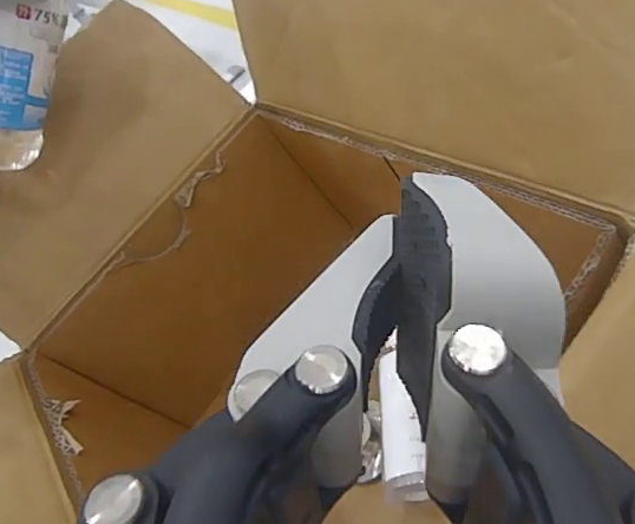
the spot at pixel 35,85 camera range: 337 mm
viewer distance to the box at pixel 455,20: 225 mm
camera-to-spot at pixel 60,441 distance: 332 mm
